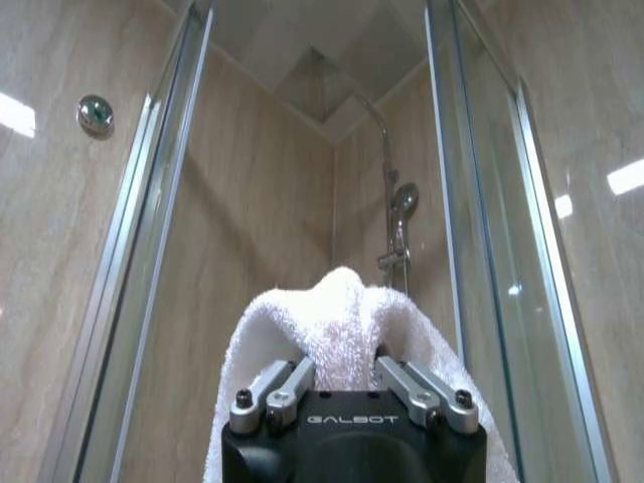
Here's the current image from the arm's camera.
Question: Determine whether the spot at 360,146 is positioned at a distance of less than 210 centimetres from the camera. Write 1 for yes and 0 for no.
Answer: 1

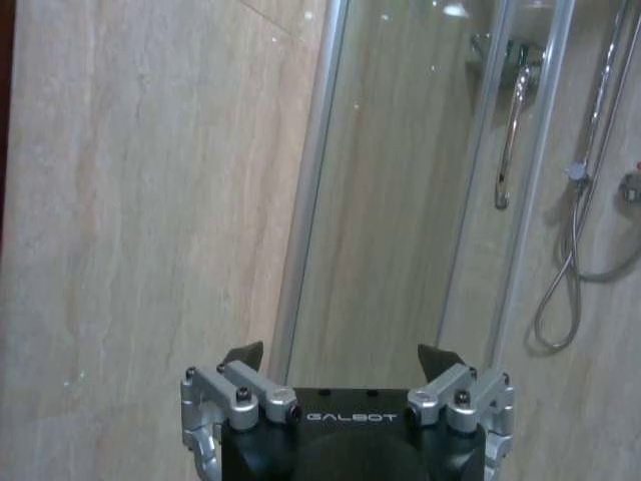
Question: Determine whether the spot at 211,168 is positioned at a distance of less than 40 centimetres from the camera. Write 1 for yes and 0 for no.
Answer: 0

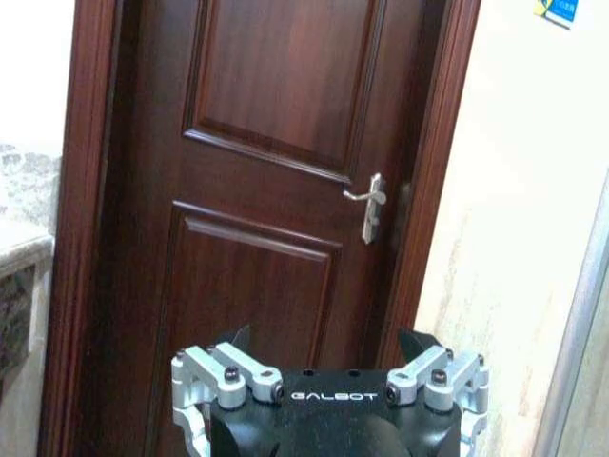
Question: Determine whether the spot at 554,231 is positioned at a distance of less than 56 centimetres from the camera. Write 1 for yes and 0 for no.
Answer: 0

